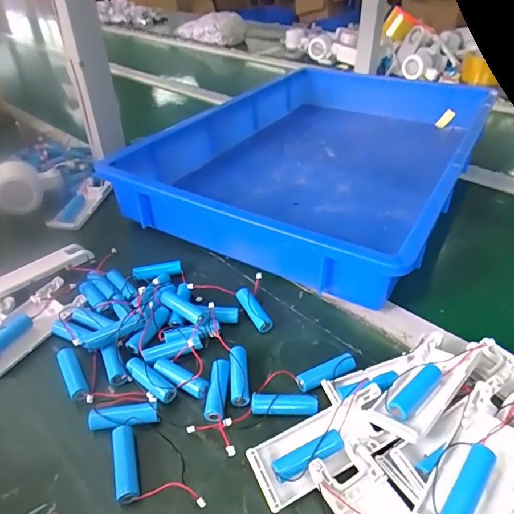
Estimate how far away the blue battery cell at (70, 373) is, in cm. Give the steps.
Edge pixels: (63, 348), (81, 399)
True span ~ 4.5 cm
Span in the image = sqrt((81 - 63)**2 + (399 - 348)**2) = 54 px
Focal length ~ 420 px
Distance = focal length * true span / span in the image = 420 * 4.5 / 54 = 35.0 cm
